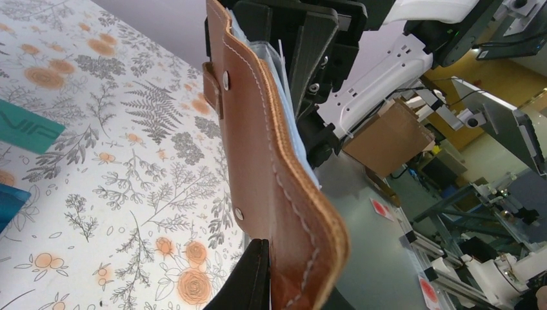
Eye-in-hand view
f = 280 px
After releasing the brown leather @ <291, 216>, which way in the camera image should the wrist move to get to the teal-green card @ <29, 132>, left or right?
left
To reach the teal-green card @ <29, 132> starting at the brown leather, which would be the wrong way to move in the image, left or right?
right
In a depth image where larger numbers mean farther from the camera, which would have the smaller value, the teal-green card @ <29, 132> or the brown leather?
the brown leather
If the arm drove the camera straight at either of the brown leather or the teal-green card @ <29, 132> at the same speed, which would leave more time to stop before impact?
the teal-green card
